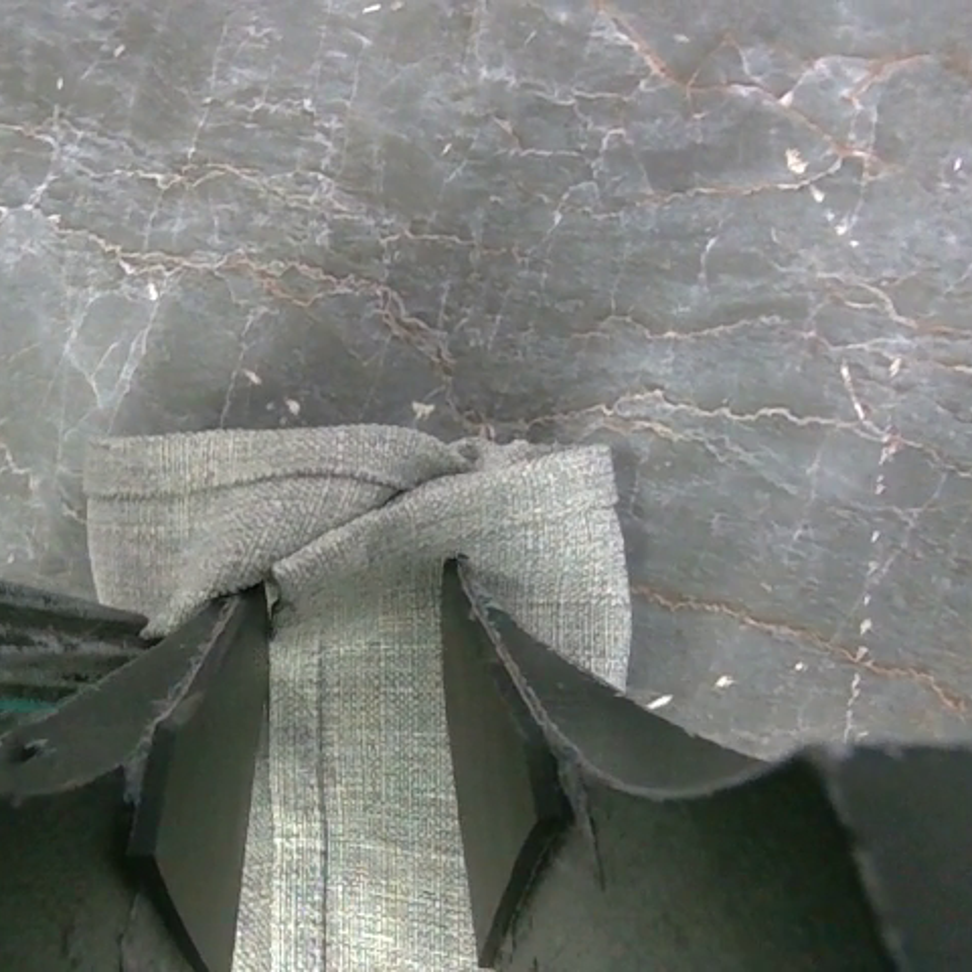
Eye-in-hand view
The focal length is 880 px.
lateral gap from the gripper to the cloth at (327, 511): Left by 4 mm.
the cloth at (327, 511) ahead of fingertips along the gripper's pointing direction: 8 mm.
